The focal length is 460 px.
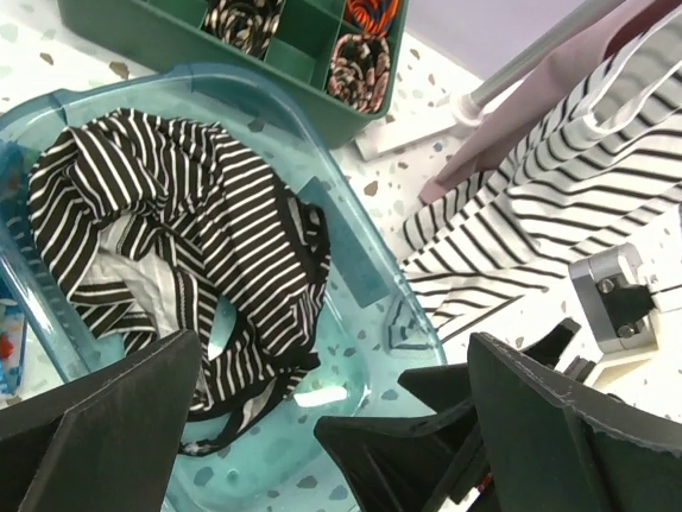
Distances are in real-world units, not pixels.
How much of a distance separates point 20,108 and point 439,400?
1.092 ft

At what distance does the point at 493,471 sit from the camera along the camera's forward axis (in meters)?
0.119

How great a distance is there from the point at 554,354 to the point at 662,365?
56.5 centimetres

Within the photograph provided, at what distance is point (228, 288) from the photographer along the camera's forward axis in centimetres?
37.1

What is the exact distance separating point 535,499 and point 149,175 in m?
0.319

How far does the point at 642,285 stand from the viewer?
17.0 cm

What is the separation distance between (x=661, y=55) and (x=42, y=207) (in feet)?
1.339

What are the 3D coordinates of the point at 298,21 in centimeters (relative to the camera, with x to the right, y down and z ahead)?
(-4.4, -24.6, 49.4)

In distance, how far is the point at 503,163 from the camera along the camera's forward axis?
16.85 inches

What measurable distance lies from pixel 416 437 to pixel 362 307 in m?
0.242

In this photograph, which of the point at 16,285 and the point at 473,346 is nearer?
the point at 473,346

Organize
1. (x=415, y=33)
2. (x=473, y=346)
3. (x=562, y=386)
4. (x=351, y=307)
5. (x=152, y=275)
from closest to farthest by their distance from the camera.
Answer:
(x=562, y=386)
(x=473, y=346)
(x=152, y=275)
(x=351, y=307)
(x=415, y=33)

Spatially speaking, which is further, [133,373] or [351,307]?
[351,307]

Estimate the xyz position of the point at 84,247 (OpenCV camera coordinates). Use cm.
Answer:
(-17.8, -0.6, 32.8)

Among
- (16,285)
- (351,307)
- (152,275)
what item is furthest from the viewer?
(351,307)

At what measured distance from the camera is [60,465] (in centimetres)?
7.9

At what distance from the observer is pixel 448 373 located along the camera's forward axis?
0.297 metres

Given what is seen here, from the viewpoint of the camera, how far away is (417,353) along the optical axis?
1.361ft

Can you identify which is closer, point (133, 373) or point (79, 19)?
point (133, 373)

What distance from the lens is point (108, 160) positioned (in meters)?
0.321

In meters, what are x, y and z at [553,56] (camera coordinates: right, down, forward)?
(0.167, -0.157, 0.361)

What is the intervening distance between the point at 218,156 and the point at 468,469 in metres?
0.285

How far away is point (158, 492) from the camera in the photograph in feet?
0.388
